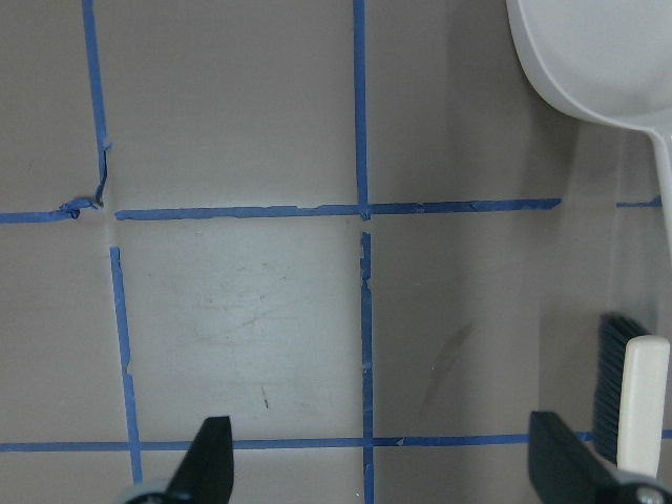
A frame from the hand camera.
Is the white dustpan located at (595, 57) higher or lower than the gripper's aim point in the wrist camera, and by what distance? A rough figure will do.
Answer: 0.20 metres up
Forward distance along the gripper's axis, fingertips to the white dustpan located at (595, 57)? A rough figure will do.
Answer: 0.30 metres
gripper has to go left to reach the white dustpan located at (595, 57)? Yes or no?
Answer: No
